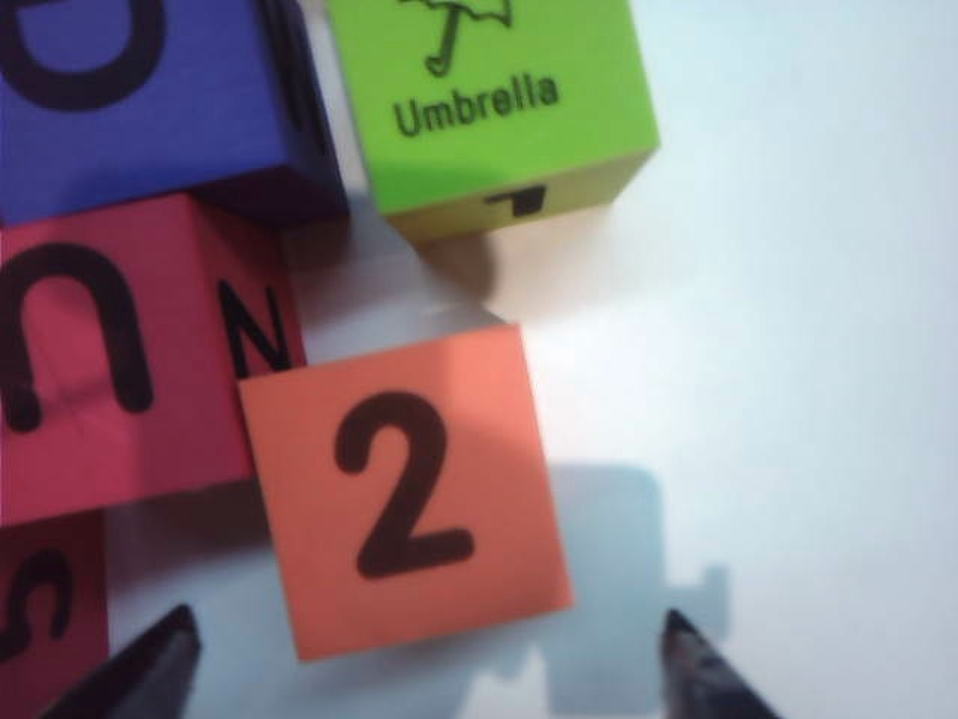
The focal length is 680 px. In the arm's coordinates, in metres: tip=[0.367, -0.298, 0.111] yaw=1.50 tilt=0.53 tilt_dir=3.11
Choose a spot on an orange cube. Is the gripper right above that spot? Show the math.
Orange cube: pixel (406, 492)
Where the gripper would land: (440, 584)
Gap right in the picture ≈ -0.007 m
Gap up in the picture ≈ 0.016 m
Picture right, in the arm's axes = (cos(yaw), sin(yaw)) = (cos(1.50), sin(1.50)) = (0.071, 0.997)
Picture up, in the arm's axes = (-sin(yaw), cos(yaw)) = (-0.997, 0.071)
Move = gap right × picture right + gap up × picture up = -0.007 × (0.071, 0.997) + 0.016 × (-0.997, 0.071) = (-0.016, -0.006) m
Target = tip + move = (0.367, -0.298) + (-0.016, -0.006) = (0.351, -0.304) m
Distance to move = √((-0.016)² + (-0.006)²) = 0.017 m
Lined up (within 0.02 m)? 0.017 < 0.02, so yes
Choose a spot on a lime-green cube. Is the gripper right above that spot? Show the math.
Lime-green cube: pixel (494, 113)
Where the gripper would land: (440, 584)
Gap right in the picture ≈ 0.006 m
Gap up in the picture ≈ 0.081 m
Picture right, in the arm's axes = (cos(yaw), sin(yaw)) = (cos(1.50), sin(1.50)) = (0.071, 0.997)
Picture up, in the arm's axes = (-sin(yaw), cos(yaw)) = (-0.997, 0.071)
Move = gap right × picture right + gap up × picture up = 0.006 × (0.071, 0.997) + 0.081 × (-0.997, 0.071) = (-0.080, 0.012) m
Target = tip + move = (0.367, -0.298) + (-0.080, 0.012) = (0.287, -0.286) m
Distance to move = √((-0.080)² + 0.012²) = 0.081 m
Lined up (within 0.02 m)? 0.081 ≥ 0.02, so no
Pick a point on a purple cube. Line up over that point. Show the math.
Purple cube: pixel (142, 98)
Where the gripper would land: (440, 584)
Gap right in the picture ≈ -0.053 m
Gap up in the picture ≈ 0.081 m
Picture right, in the arm's axes = (cos(yaw), sin(yaw)) = (cos(1.50), sin(1.50)) = (0.071, 0.997)
Picture up, in the arm's axes = (-sin(yaw), cos(yaw)) = (-0.997, 0.071)
Move = gap right × picture right + gap up × picture up = -0.053 × (0.071, 0.997) + 0.081 × (-0.997, 0.071) = (-0.085, -0.047) m
Target = tip + move = (0.367, -0.298) + (-0.085, -0.047) = (0.282, -0.345) m
Distance to move = √((-0.085)² + (-0.047)²) = 0.097 m
Already lined up (within 0.02 m)? 0.097 ≥ 0.02, so no
